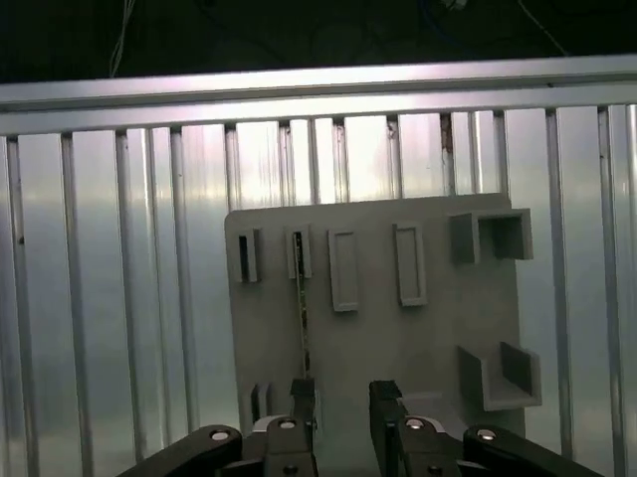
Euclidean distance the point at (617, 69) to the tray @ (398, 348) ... 0.26 m
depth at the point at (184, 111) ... 0.29 m
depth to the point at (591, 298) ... 0.29 m
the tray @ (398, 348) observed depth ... 0.28 m
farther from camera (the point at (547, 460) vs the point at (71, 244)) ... the point at (71, 244)
